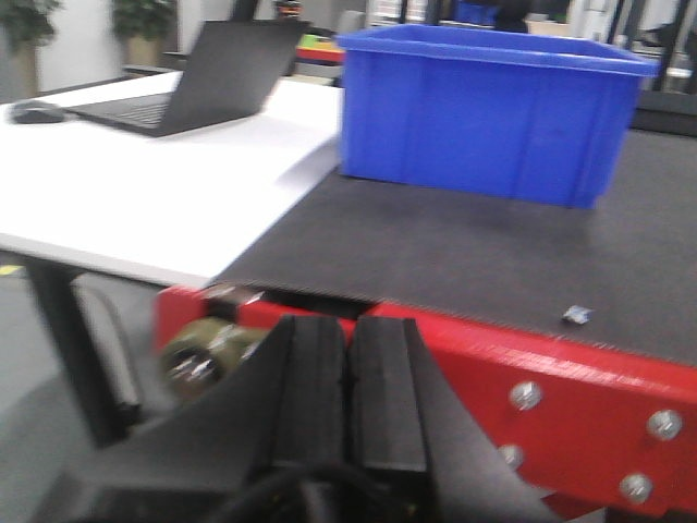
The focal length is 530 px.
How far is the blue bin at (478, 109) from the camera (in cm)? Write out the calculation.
Actual span ≈ 32.1 cm
Endpoints: (344, 92), (627, 129)
Span in pixels = √((627 - 344)² + (129 - 92)²) = 285 px
Distance = focal length · actual span / span in pixels = 530 · 32.1 / 285 = 59.7 cm
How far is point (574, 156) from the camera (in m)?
0.62
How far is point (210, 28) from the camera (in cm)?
79.2
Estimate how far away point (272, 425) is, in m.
0.08
